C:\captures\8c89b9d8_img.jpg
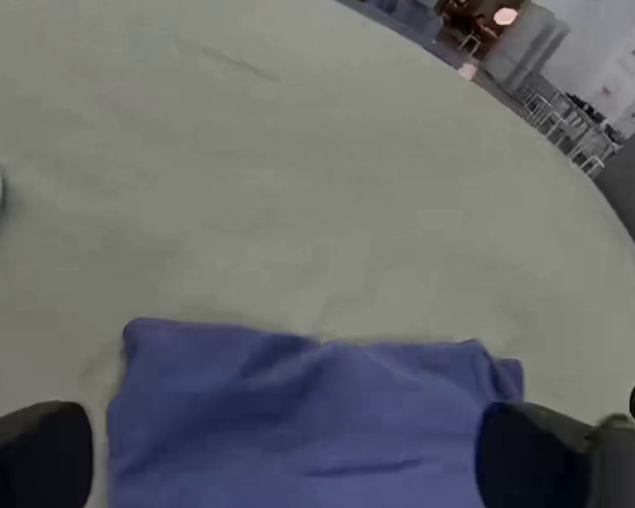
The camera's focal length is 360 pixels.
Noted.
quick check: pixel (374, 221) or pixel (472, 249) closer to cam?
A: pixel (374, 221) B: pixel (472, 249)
A
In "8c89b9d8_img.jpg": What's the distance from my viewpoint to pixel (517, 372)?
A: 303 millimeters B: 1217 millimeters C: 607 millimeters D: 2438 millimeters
A
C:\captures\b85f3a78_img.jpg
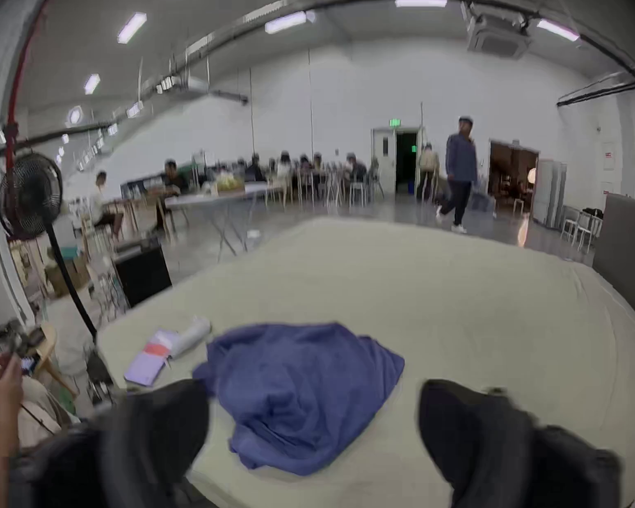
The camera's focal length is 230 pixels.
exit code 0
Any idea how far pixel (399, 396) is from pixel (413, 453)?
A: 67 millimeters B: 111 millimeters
B
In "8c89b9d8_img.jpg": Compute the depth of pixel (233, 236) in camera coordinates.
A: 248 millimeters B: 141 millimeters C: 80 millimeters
A
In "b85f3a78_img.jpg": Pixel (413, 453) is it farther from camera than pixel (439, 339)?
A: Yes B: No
B
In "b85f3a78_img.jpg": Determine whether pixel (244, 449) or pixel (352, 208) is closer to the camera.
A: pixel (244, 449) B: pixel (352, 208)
A
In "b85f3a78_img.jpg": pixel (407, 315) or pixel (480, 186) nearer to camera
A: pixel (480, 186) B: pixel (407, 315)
B
